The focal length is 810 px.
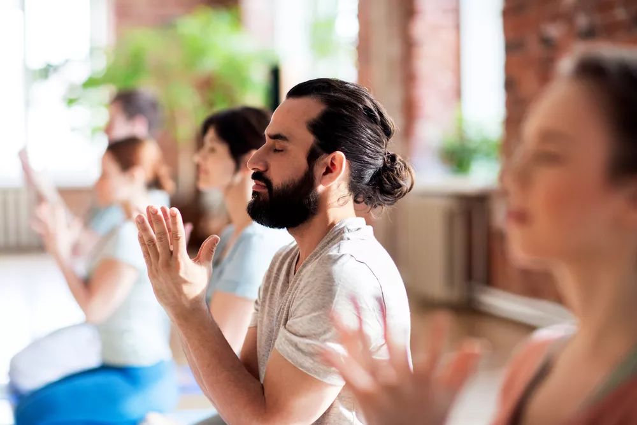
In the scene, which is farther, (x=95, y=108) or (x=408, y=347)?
(x=95, y=108)

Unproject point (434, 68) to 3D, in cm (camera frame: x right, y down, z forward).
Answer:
(93, -115, 646)

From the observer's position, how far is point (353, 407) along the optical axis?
1.38 m

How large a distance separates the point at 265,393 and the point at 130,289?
1.23 metres

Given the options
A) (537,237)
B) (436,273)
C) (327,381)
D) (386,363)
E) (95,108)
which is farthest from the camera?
(95,108)

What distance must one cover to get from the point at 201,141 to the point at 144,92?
1.92 metres

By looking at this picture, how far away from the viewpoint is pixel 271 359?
1324mm

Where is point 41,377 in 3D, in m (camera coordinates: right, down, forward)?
(-0.93, 0.55, 2.69)

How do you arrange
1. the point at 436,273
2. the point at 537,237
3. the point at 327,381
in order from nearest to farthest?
the point at 537,237 → the point at 327,381 → the point at 436,273

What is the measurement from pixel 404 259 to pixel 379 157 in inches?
194

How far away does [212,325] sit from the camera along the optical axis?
134cm

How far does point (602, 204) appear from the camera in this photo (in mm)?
768

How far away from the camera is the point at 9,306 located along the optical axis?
607 cm

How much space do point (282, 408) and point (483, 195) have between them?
14.6 feet

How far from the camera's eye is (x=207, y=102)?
28.1 ft

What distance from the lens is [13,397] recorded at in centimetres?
277

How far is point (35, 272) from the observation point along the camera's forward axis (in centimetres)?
813

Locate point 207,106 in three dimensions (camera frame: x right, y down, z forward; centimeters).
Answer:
(-118, -113, 859)

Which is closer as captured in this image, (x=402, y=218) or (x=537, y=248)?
(x=537, y=248)

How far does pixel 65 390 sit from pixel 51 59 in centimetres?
812

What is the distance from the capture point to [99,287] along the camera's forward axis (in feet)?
7.82

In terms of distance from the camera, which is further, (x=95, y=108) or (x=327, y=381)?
(x=95, y=108)

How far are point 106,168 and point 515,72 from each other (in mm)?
2842
